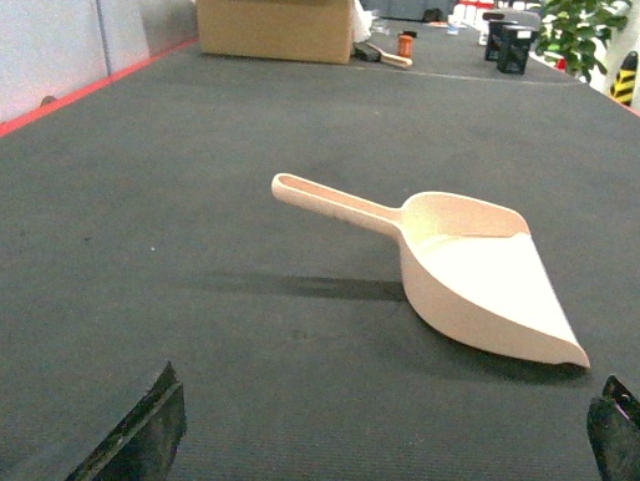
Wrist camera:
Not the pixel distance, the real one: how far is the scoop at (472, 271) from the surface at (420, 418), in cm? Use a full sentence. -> The distance from the scoop at (472, 271) to the surface at (420, 418) is 20.6 centimetres.
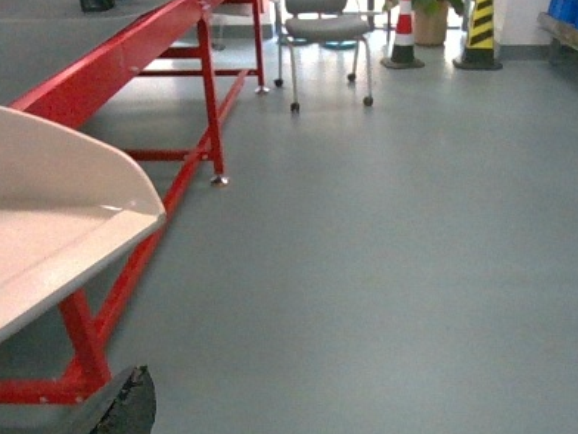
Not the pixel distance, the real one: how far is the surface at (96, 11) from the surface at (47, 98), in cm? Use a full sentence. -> The distance from the surface at (96, 11) to the surface at (47, 98) is 81.2 centimetres.
